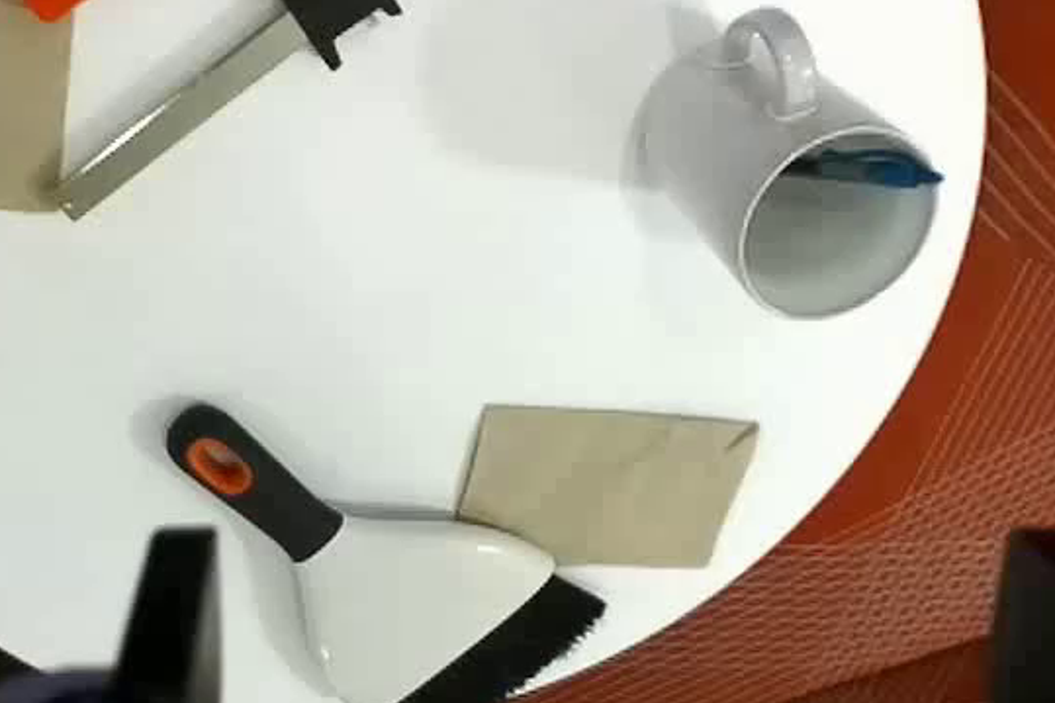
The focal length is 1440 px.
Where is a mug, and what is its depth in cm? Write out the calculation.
Location: (752, 124)
Opposite edges: (681, 61), (891, 280)
Size in pixels = √((891 - 681)² + (280 - 61)²) = 303 px
True size ≈ 13.7 cm
Distance from the camera = focal length × true size / size in pixels = 1440 × 13.7 / 303 = 65.1 cm
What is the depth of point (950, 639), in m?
1.360
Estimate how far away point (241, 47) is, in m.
0.615
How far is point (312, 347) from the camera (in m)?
0.716
